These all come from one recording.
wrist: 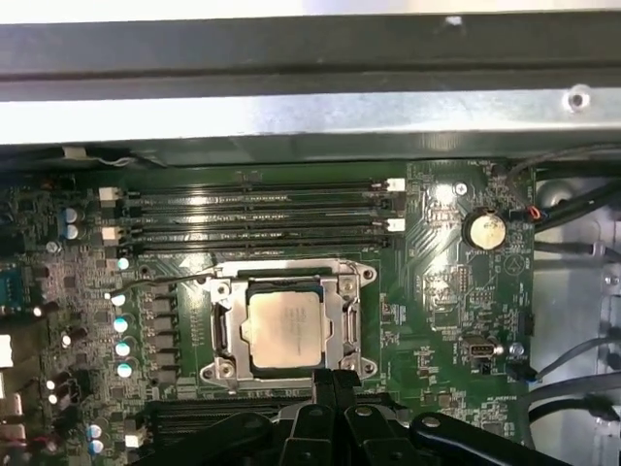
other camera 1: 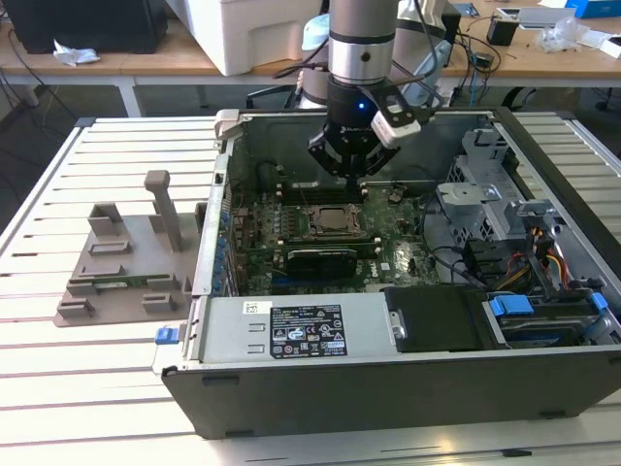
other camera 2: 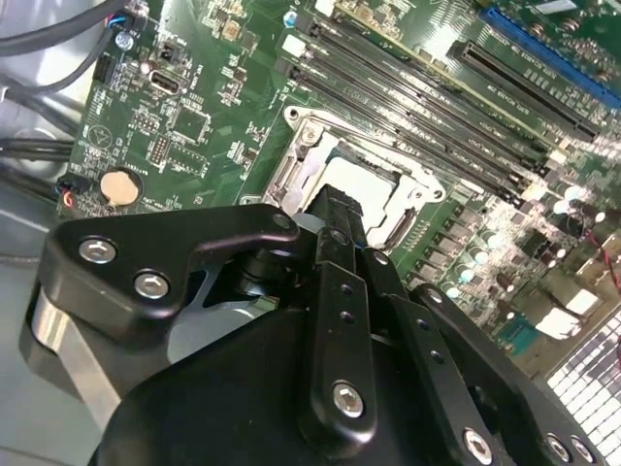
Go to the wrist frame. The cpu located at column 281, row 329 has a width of 4.6 cm.
